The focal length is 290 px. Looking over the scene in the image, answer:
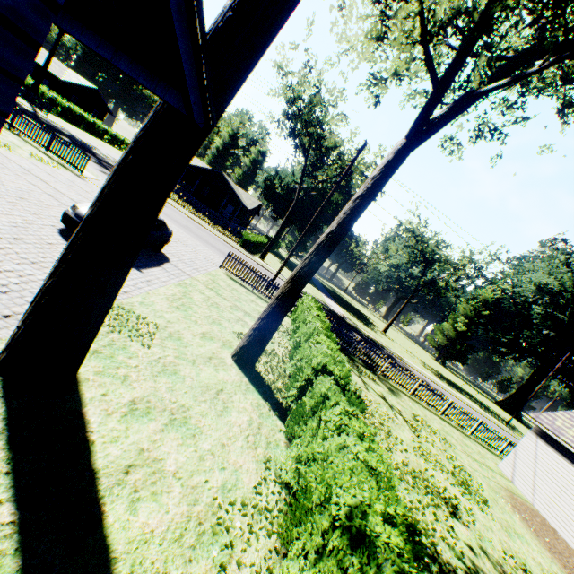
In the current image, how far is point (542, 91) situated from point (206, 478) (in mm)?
16466

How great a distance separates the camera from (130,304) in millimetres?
7949

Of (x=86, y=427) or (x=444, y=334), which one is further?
(x=444, y=334)

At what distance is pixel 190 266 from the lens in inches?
575

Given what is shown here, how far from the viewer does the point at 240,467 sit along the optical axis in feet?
17.3

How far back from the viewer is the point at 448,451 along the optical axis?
44.5 feet

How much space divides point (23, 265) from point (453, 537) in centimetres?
1247

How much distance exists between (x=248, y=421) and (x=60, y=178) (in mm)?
15790

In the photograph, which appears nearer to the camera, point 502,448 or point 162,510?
point 162,510

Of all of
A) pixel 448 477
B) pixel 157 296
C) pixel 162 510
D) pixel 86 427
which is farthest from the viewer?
pixel 448 477

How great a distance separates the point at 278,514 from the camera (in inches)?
191

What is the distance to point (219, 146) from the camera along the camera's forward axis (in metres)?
78.6

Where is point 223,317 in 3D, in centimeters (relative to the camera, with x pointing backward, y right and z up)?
(-1123, -248, -121)

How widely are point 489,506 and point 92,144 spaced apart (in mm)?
47037

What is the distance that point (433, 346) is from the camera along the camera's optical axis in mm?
71062

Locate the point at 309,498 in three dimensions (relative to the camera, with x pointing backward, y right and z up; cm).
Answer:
(-425, 34, -313)

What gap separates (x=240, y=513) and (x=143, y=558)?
5.15 ft

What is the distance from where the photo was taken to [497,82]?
24.4 feet

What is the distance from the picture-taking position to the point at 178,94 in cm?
279

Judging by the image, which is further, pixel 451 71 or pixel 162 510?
pixel 451 71

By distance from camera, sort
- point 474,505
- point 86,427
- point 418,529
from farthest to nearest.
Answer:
point 474,505
point 86,427
point 418,529

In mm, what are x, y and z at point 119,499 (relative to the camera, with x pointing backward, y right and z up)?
(-3668, -2138, -2711)

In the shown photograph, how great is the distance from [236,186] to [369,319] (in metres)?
35.2
